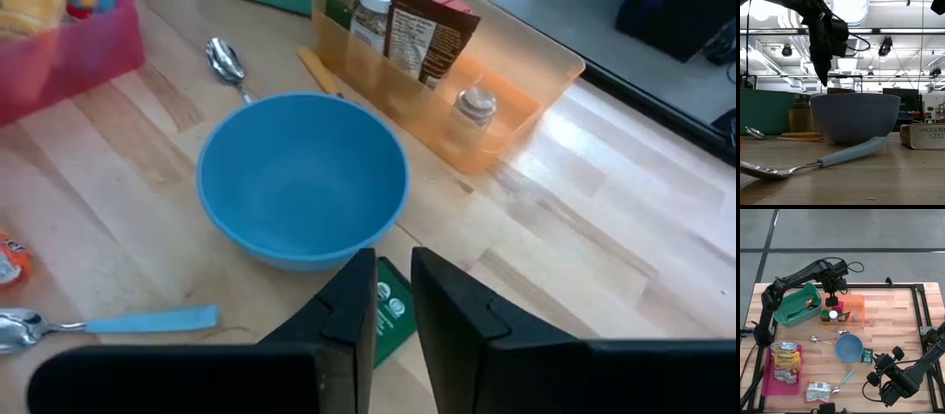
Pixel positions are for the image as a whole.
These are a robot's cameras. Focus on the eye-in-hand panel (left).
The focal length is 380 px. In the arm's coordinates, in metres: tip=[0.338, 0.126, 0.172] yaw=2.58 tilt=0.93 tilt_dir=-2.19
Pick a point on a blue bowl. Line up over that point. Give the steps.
Blue bowl: pixel (302, 179)
Going straight down, the gripper lands at: (362, 370)
Gap right in the image ~ -0.056 m
Gap up in the image ~ 0.154 m
Image right, in the arm's axes = (cos(yaw), sin(yaw)) = (cos(2.58), sin(2.58)) = (-0.846, 0.533)
Image up, in the arm's axes = (-sin(yaw), cos(yaw)) = (-0.533, -0.846)
Move = gap right * image right + gap up * image up = -0.056 * (-0.846, 0.533) + 0.154 * (-0.533, -0.846) = (-0.035, -0.160) m
Target = tip + move = (0.338, 0.126) + (-0.035, -0.160) = (0.303, -0.034) m
Distance to move = sqrt((-0.035)**2 + (-0.160)**2) = 0.164 m
Lined up before the move (within 0.02 m)? 0.164 >= 0.02, so no
